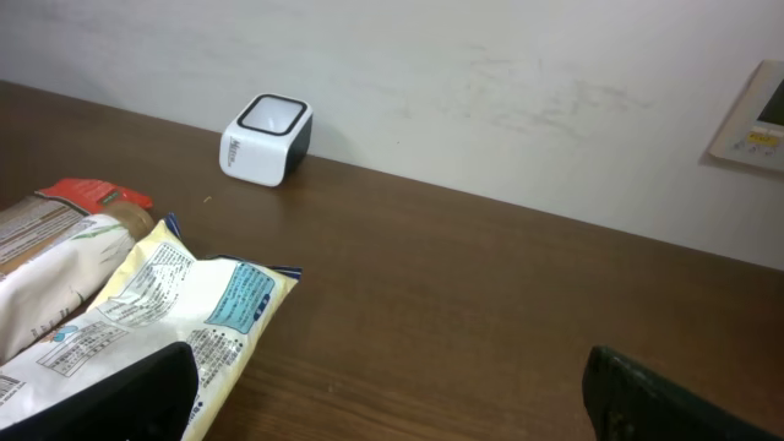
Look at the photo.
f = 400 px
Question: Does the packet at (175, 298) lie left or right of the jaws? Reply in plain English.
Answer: Left, judging by the image.

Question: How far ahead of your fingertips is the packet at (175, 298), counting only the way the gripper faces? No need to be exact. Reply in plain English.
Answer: Roughly 164 mm ahead of the tips.

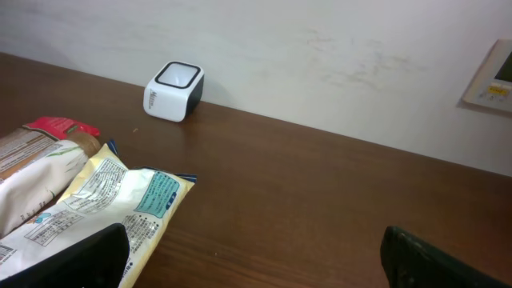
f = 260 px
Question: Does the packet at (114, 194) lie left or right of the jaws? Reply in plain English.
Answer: Left, judging by the image.

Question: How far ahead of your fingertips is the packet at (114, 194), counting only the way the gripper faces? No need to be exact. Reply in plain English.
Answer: Roughly 164 mm ahead of the tips.

